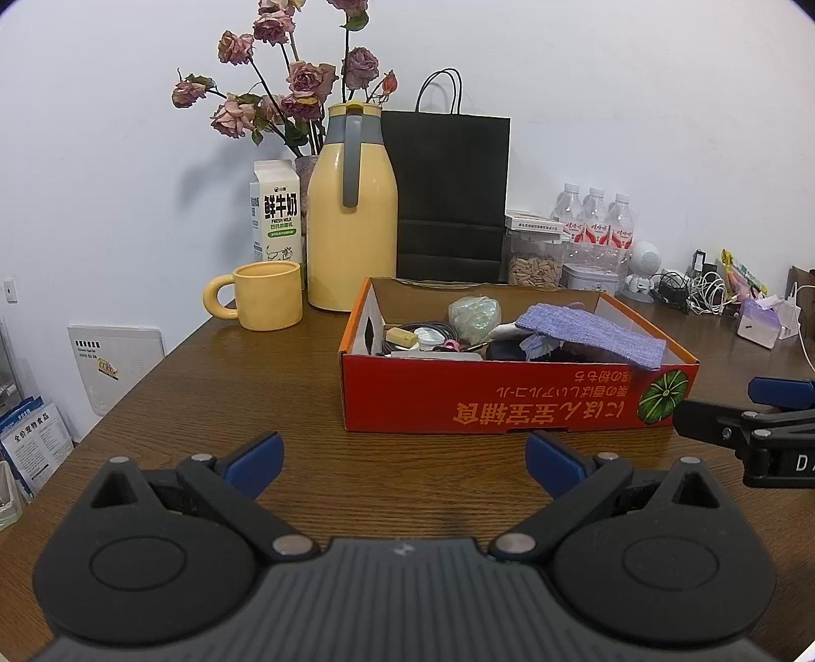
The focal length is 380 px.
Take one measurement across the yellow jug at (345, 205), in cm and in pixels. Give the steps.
True size ≈ 12.9 cm
Edge pixels: (308, 205), (397, 207)
Size in pixels = √((397 − 308)² + (207 − 205)²) = 89 px
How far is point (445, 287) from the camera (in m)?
0.484
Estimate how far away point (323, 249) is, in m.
0.529
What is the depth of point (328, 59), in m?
0.616
